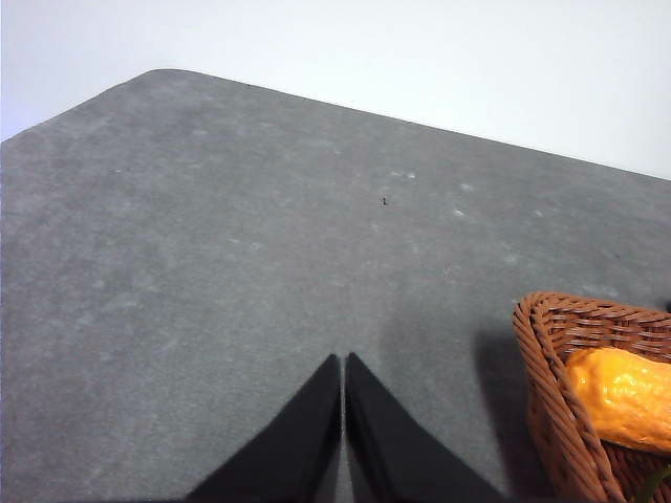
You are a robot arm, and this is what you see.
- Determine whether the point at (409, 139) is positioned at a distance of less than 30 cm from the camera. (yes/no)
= No
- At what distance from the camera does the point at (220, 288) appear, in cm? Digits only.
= 32.6
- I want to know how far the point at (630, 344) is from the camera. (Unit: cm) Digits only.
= 28.4
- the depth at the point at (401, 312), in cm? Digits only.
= 34.5
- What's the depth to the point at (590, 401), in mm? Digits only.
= 239
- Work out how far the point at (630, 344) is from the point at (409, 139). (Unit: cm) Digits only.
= 44.6
